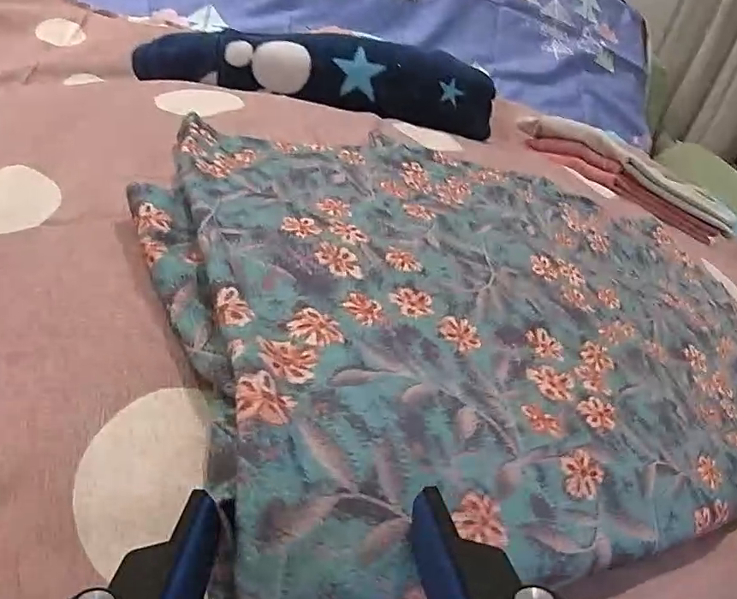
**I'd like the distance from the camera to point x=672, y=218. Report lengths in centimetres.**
51

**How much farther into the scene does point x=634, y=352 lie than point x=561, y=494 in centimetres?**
9

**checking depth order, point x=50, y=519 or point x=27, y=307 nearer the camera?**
point x=50, y=519

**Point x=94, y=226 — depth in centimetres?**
21

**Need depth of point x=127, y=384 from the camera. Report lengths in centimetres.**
15

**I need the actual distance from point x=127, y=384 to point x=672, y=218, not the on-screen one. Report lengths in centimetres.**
55

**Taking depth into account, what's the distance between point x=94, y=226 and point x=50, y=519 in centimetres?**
14

